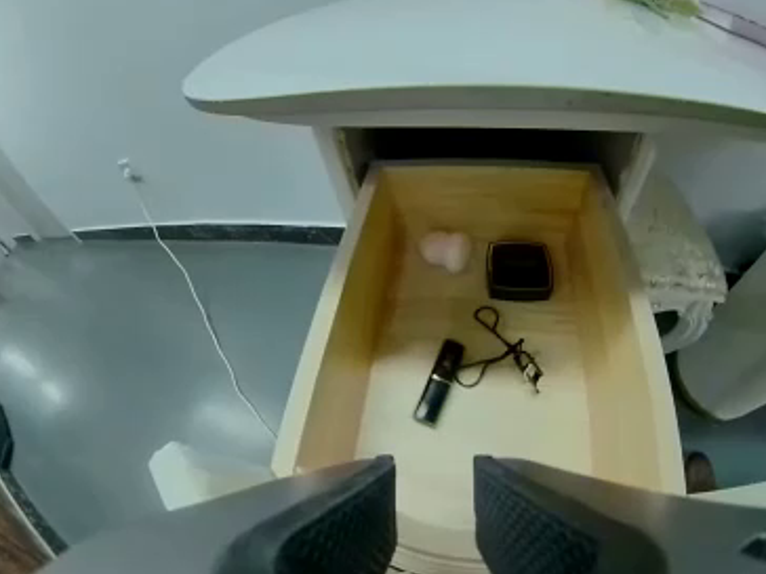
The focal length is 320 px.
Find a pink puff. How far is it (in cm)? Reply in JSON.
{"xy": [447, 251], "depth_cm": 32.0}
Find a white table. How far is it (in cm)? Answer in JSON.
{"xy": [554, 66], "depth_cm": 10.2}
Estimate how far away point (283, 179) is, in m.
0.912
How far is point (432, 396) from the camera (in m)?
0.263
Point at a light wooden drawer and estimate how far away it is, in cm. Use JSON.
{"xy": [335, 339], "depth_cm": 20.5}
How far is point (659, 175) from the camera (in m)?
0.575
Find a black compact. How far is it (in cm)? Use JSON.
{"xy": [518, 268], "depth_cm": 30.9}
